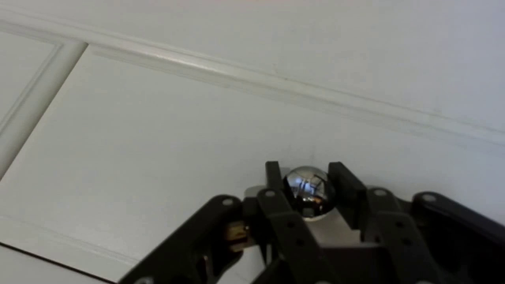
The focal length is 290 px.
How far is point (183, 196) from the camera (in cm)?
18.7
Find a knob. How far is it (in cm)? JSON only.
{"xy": [310, 189], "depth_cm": 16.0}
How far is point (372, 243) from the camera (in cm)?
10.3
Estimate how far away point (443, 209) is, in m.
0.112
